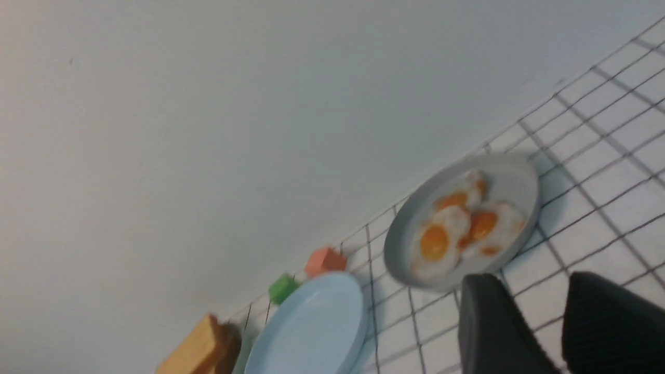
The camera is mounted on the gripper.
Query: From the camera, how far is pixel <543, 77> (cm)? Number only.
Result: 54.8
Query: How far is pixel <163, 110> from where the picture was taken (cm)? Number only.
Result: 57.3
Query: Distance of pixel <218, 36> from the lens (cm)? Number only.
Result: 52.4
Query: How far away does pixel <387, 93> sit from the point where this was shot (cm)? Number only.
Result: 56.2
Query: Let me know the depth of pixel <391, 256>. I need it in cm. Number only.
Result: 54.3
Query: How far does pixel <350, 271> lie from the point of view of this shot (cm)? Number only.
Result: 61.5
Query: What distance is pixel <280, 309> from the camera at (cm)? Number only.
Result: 60.7
